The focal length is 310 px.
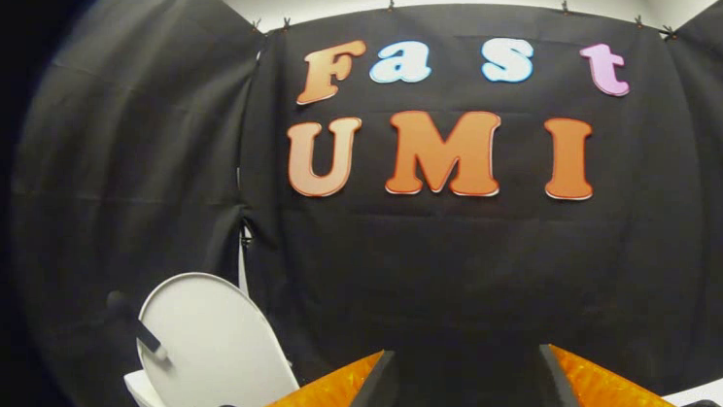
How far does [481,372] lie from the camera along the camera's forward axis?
3.163ft

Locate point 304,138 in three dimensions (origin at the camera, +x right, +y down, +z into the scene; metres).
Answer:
(-0.261, -0.316, 1.323)

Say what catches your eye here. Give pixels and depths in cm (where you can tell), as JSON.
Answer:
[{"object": "dark cloth wall", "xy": [462, 291], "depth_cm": 100.3}, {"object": "white oval plastic toilet lid", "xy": [214, 350]}]

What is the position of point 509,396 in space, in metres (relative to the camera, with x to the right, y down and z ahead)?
(0.509, 0.894, 0.912)

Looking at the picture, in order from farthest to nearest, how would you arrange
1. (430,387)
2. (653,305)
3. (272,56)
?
(272,56), (430,387), (653,305)

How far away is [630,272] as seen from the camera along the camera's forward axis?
0.75 metres

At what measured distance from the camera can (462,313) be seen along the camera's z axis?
3.282 ft

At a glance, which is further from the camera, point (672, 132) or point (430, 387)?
point (430, 387)

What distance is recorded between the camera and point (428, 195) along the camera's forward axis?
1069 mm

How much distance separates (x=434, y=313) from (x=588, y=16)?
157.7 centimetres

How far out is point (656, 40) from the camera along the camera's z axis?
71.5 cm

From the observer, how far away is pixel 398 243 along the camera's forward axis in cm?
110.7

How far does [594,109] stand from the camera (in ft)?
2.76

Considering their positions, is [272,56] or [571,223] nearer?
[571,223]

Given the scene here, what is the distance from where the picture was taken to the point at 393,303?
1.11 meters

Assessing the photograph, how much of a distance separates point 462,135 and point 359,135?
39.9 centimetres

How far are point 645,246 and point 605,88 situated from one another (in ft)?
2.32

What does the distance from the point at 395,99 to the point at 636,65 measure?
1008 mm
